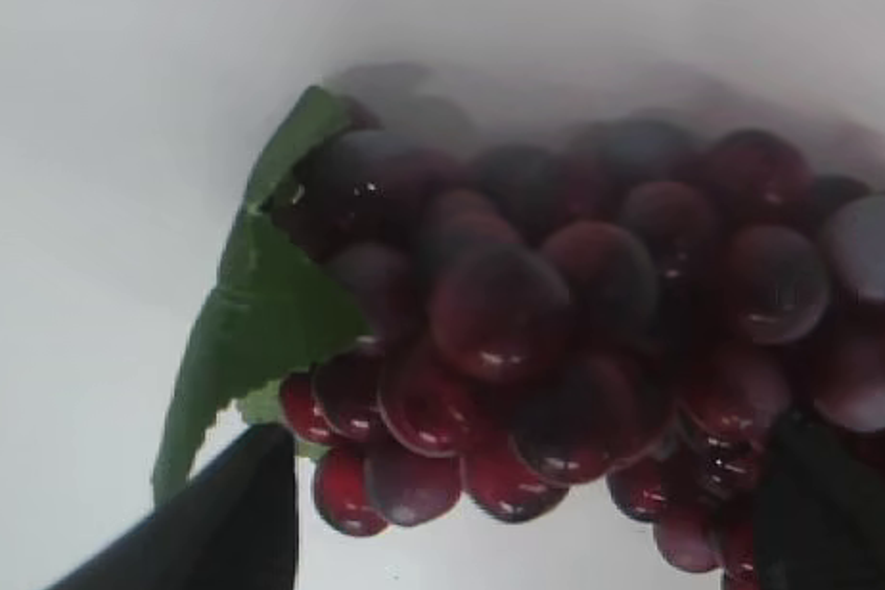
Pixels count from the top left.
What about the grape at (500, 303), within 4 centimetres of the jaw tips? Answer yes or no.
yes
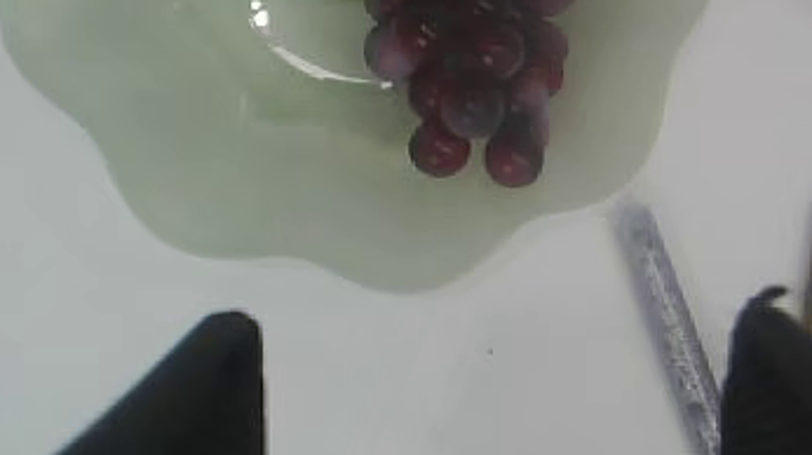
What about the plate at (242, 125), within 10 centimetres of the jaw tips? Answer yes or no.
no
